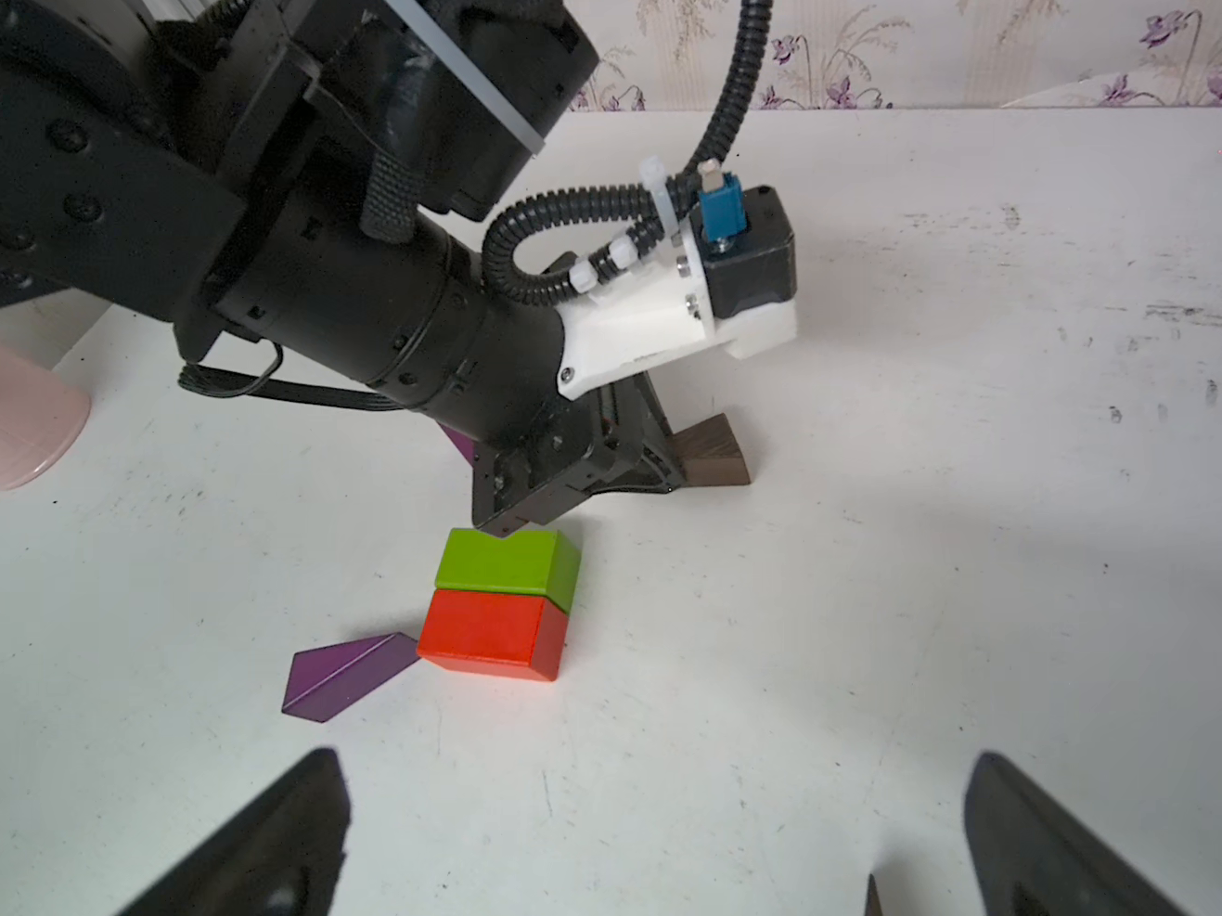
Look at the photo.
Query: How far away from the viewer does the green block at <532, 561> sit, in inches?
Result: 11.6
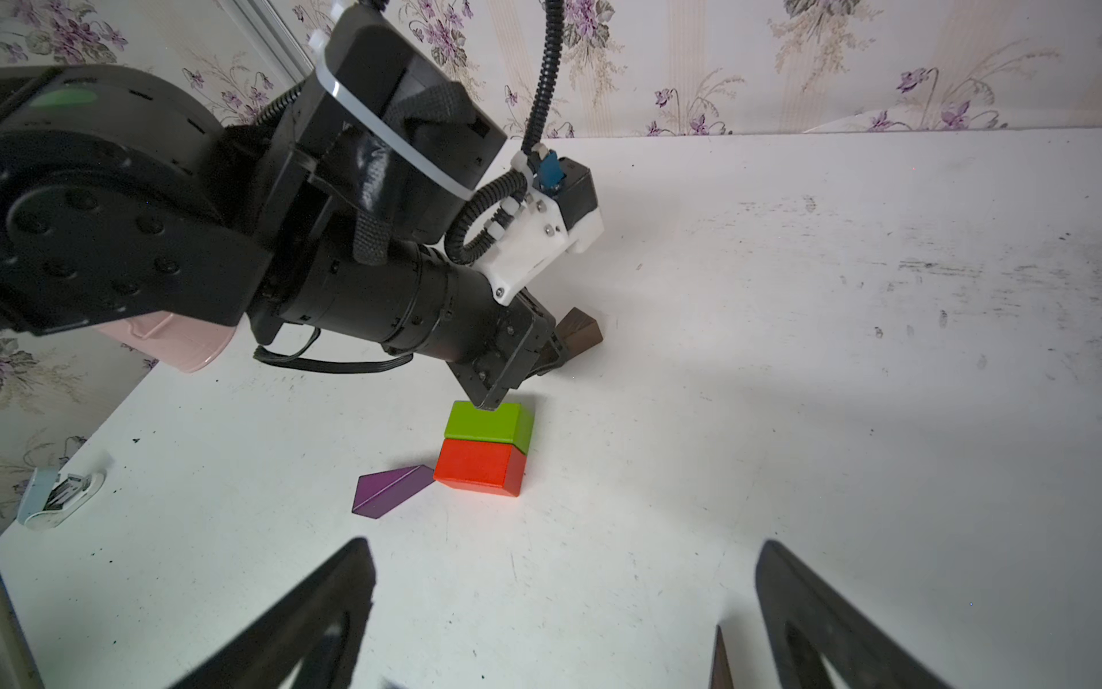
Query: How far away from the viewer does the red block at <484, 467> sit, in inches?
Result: 10.9
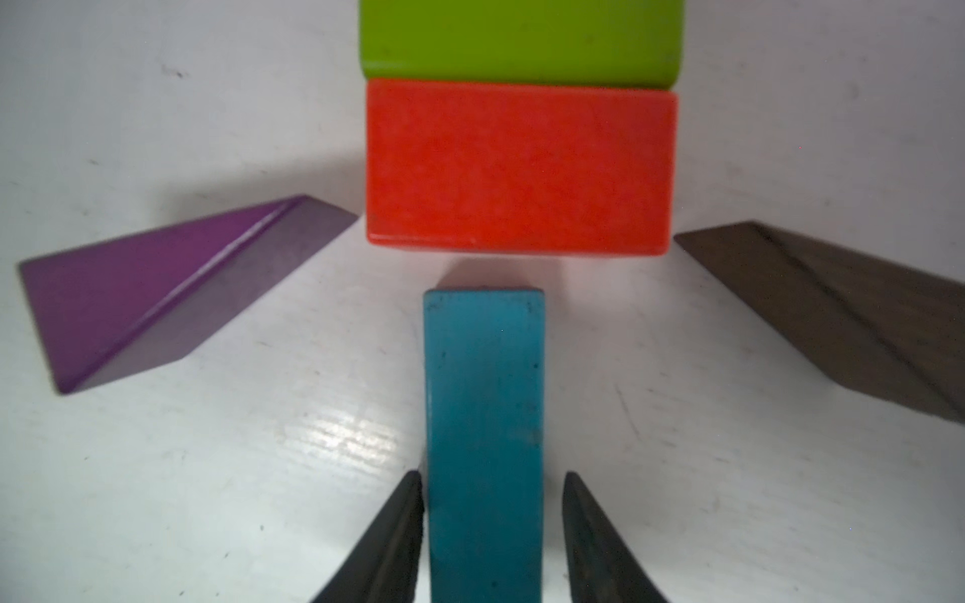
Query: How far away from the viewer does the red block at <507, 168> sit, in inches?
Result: 2.6
